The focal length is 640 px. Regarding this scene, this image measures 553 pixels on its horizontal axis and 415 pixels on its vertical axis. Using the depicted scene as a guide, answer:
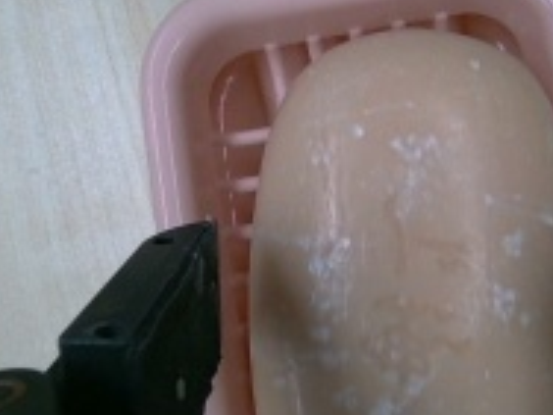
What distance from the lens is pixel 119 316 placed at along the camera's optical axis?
70 millimetres

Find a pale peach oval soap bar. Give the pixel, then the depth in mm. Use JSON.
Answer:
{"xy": [413, 292], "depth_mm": 78}

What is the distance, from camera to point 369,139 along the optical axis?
8.1 centimetres

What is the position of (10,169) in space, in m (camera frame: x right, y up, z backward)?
(-0.064, 0.009, -0.163)

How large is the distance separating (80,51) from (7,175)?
3.5cm

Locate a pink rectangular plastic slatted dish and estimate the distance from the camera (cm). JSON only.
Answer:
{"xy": [189, 54], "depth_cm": 12.3}

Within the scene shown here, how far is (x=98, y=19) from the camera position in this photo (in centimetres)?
16.2

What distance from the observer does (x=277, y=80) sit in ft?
0.416

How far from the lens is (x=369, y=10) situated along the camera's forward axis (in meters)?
0.121

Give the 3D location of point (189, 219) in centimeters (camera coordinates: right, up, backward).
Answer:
(-1.5, -0.2, -11.9)

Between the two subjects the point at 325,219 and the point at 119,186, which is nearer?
the point at 325,219

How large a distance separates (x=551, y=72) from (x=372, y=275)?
0.064m

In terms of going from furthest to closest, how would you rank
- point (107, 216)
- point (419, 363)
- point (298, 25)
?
1. point (107, 216)
2. point (298, 25)
3. point (419, 363)

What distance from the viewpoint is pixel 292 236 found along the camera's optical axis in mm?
84

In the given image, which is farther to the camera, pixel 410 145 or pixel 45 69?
pixel 45 69

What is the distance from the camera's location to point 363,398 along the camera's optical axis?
7.9 centimetres

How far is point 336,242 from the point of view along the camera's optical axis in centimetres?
8.1

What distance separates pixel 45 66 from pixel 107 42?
0.016 meters
